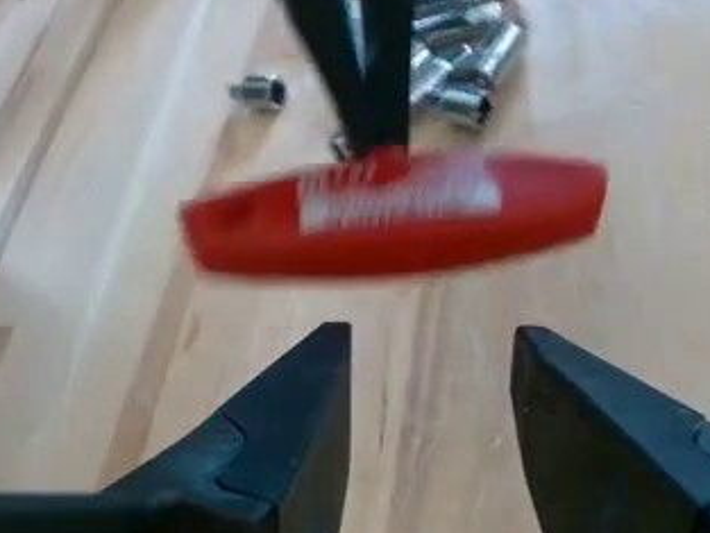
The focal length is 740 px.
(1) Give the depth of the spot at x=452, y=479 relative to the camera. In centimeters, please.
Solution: Around 21.5cm.
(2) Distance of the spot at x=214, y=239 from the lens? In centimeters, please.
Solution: Around 12.4cm.
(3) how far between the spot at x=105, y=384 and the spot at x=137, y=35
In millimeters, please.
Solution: Around 225mm.
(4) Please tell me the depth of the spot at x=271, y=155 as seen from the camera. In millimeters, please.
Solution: Around 317mm.
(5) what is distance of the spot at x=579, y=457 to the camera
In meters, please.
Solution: Around 0.080m.
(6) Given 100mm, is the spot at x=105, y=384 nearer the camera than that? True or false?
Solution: False.
